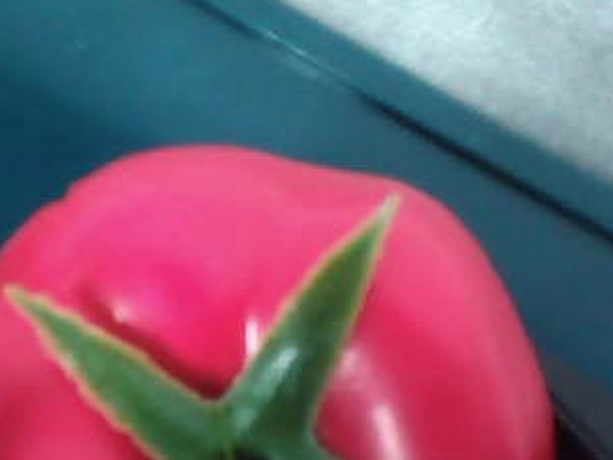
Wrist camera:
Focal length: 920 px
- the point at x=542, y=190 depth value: 22 centimeters
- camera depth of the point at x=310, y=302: 8 centimeters
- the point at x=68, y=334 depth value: 8 centimeters
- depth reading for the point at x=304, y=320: 8 centimeters
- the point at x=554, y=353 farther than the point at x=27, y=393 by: 13 centimeters
